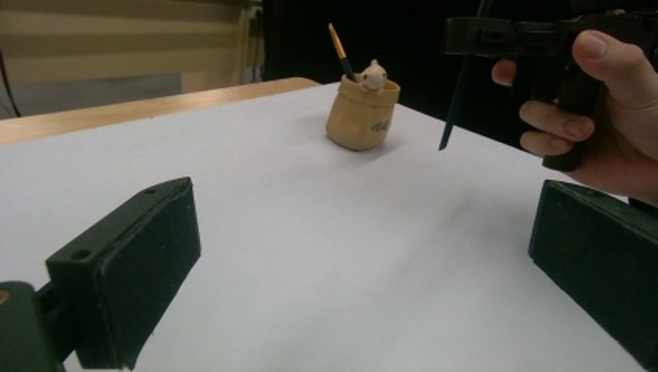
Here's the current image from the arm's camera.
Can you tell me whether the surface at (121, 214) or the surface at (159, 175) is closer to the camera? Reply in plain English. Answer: It's the surface at (121, 214).
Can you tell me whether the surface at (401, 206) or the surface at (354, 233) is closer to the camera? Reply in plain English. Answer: It's the surface at (354, 233).
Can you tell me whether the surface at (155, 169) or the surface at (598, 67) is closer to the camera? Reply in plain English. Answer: It's the surface at (598, 67).
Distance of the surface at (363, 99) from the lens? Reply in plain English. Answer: Roughly 387 mm from the viewpoint.
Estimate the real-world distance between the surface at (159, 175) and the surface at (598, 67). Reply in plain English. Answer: Straight line: 337 mm.
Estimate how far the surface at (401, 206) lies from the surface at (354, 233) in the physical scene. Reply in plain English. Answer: About 73 mm, straight-line.
